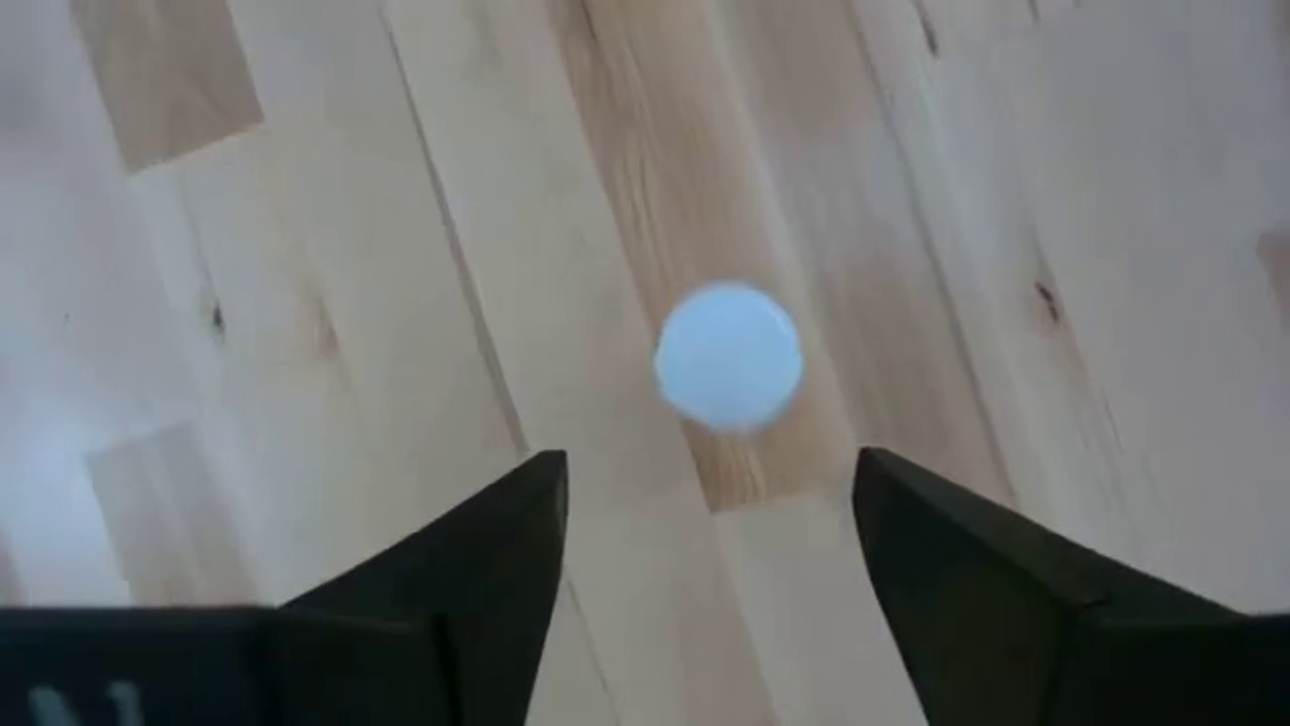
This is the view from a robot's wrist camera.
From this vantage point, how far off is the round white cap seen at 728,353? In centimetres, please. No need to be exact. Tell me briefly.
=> The camera sees the round white cap seen at 728,353 at a depth of 12 cm.
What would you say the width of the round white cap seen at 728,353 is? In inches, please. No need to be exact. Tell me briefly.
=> To fit around the round white cap seen at 728,353, the fingers should spread 1 in.
